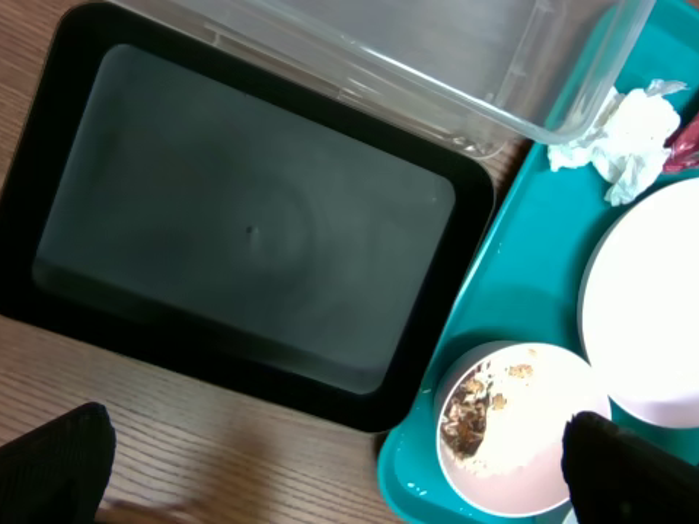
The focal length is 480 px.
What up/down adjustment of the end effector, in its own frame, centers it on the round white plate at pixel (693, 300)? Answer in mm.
down by 110
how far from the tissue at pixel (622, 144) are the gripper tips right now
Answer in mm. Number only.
309
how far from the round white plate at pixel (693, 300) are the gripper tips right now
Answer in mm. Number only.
376
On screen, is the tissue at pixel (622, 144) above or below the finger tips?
above
